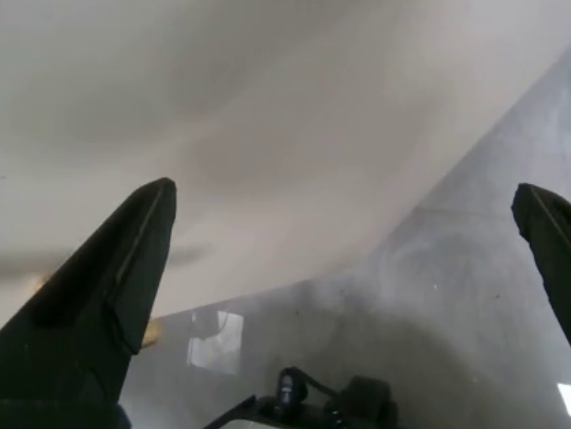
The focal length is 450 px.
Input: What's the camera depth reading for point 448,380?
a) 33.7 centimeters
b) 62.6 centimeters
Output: b)
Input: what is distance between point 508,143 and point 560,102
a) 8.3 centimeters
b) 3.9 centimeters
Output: a)
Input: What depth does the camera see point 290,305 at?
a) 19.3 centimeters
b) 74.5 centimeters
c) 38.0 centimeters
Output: b)
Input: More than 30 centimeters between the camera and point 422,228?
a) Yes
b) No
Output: a)
